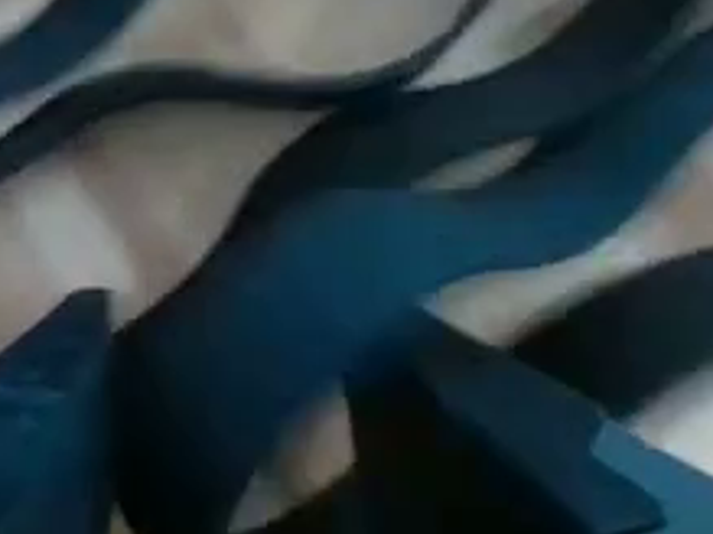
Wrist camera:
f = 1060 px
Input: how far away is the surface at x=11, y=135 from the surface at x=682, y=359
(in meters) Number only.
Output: 0.07
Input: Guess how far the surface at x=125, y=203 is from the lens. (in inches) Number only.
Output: 5
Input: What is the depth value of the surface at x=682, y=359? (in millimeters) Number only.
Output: 116
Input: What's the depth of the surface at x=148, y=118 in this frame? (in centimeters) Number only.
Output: 12
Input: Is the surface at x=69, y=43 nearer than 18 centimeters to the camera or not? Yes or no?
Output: yes
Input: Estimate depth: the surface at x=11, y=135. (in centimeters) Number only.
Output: 11
